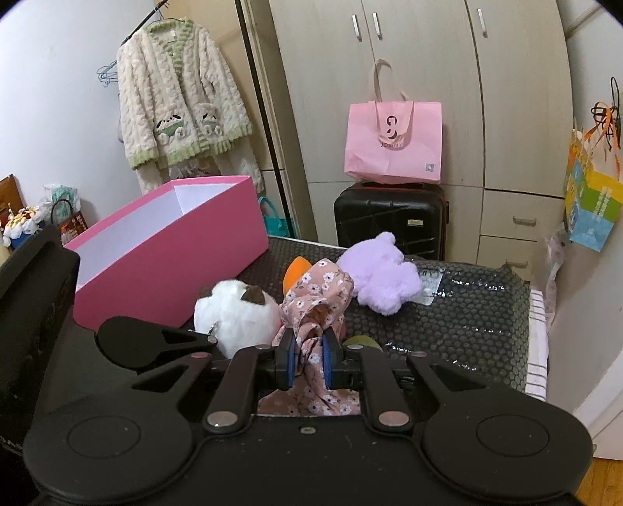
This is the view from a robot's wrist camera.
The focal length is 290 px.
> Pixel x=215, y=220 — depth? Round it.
32 cm.
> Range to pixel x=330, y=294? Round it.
Depth: 14 cm.
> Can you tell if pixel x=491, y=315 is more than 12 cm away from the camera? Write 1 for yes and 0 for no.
1
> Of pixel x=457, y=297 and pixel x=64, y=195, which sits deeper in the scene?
Pixel x=64, y=195 is the more distant one.
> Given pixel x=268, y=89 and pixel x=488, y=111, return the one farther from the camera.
pixel x=268, y=89
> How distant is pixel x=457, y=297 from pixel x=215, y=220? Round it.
Estimated: 28 cm.
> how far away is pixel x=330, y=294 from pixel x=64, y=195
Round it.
Just about 154 cm.
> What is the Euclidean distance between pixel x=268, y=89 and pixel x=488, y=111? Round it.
About 91 cm, straight-line.
